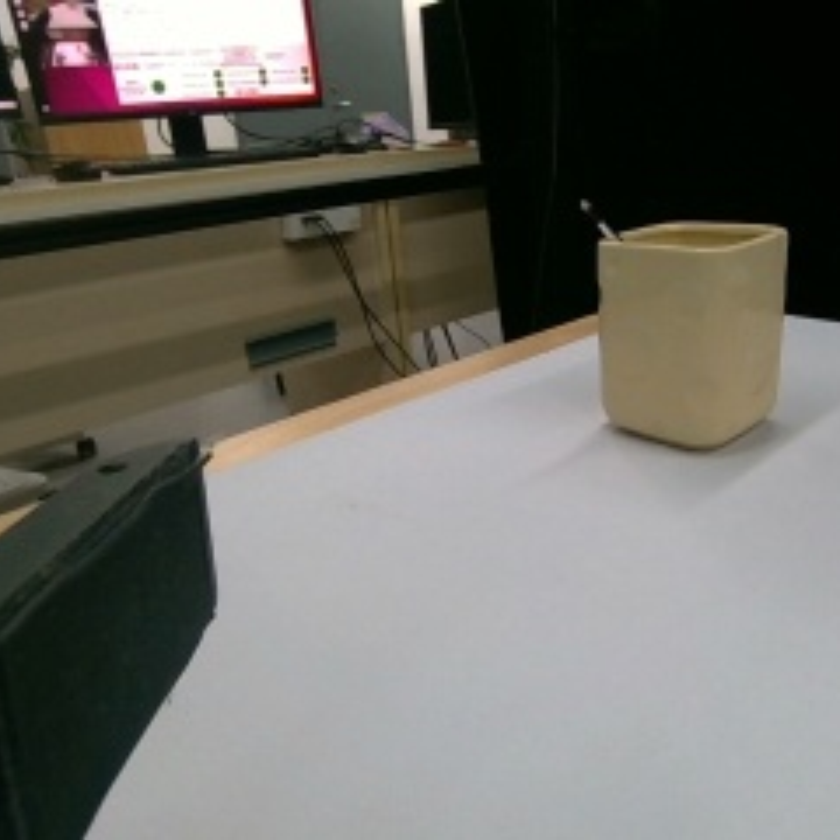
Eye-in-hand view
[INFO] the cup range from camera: 37.1 centimeters
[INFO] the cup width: 9.7 centimeters
